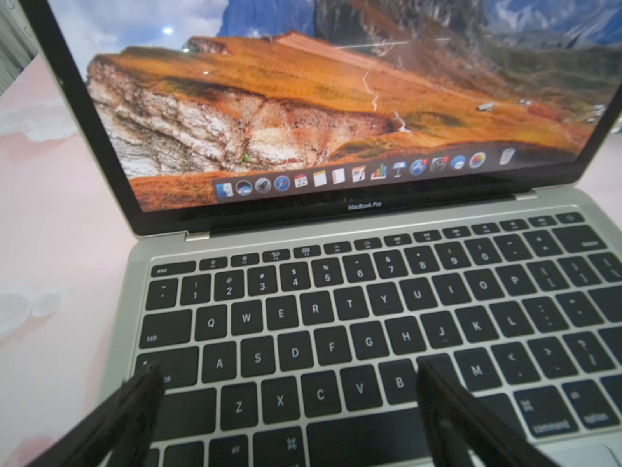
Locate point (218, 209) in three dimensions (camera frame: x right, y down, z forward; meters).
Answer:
(-0.058, -0.014, 0.158)

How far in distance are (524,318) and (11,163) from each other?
385 mm

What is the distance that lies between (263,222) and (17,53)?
0.439 metres

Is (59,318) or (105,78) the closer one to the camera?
(105,78)

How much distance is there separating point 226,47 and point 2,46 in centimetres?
42.9

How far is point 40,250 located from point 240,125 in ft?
0.534

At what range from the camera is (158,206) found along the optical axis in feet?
0.487

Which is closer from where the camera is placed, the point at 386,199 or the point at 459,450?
the point at 459,450

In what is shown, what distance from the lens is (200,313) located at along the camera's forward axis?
0.457 ft

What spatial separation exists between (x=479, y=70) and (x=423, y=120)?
3.2 cm

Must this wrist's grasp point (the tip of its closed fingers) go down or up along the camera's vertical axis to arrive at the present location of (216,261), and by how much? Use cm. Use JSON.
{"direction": "up", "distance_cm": 3.2}

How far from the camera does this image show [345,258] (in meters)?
0.161

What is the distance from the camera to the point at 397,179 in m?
0.170

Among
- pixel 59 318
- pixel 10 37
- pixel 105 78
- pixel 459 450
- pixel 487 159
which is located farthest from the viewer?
pixel 10 37

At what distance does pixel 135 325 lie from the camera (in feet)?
0.440

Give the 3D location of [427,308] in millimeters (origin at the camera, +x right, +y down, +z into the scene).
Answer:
(62, 37, 148)

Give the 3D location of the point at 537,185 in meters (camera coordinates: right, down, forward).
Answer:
(0.156, -0.031, 0.194)

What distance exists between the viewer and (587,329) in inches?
5.80

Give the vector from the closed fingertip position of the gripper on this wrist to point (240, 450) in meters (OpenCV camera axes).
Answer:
(-0.023, 0.039, 0.016)

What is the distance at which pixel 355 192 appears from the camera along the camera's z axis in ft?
0.558

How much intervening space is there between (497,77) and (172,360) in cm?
21.6

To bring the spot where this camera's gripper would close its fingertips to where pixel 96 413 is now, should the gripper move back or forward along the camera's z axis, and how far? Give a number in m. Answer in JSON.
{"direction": "back", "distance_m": 0.030}

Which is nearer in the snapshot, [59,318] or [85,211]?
[59,318]

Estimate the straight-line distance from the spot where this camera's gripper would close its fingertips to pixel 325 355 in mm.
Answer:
41

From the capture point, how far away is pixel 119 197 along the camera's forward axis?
141 millimetres

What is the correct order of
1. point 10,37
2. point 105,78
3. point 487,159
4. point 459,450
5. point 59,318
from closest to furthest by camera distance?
point 459,450 < point 105,78 < point 59,318 < point 487,159 < point 10,37

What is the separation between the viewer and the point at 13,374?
0.127 m
